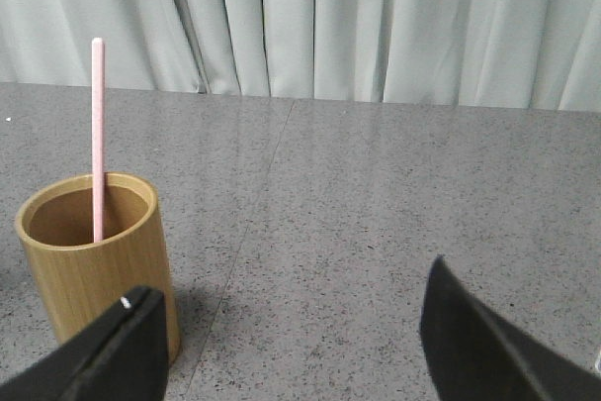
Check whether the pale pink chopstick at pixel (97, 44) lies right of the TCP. No.
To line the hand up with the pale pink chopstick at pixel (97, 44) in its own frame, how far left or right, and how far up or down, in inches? You'd move 4.4 inches to the left and 1.8 inches up.
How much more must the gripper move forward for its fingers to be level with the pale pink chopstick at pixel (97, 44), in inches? It's 7.9 inches.
